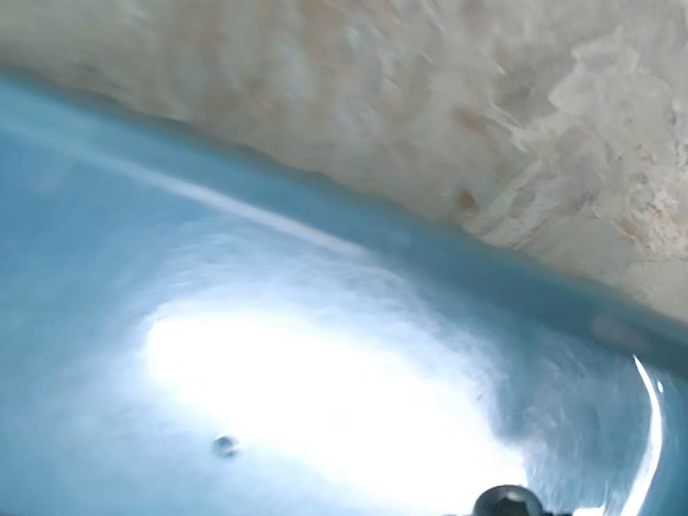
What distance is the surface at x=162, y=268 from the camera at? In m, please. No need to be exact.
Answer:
about 0.14 m
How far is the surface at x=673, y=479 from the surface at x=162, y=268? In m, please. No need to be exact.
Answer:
about 0.13 m
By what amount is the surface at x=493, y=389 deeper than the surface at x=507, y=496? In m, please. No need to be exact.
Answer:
about 0.04 m
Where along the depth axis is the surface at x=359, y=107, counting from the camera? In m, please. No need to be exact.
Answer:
about 0.12 m
